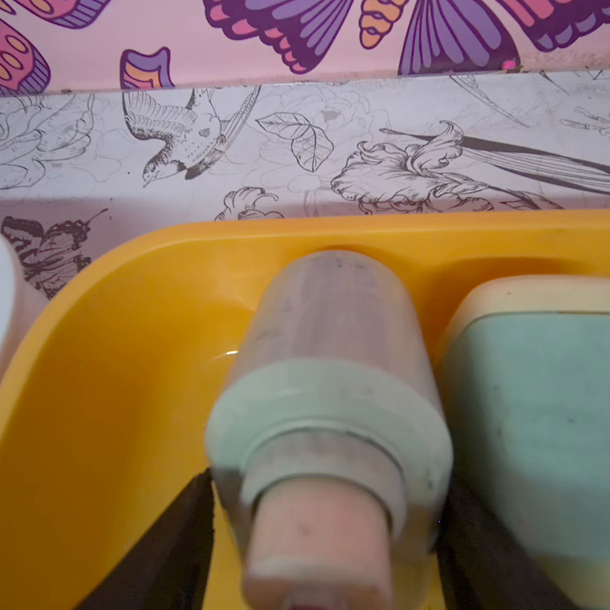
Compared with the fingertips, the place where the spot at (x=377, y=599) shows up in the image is lower.
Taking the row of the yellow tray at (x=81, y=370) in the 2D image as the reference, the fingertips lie below it.
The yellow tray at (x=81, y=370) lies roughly 9.0cm from the fingertips.
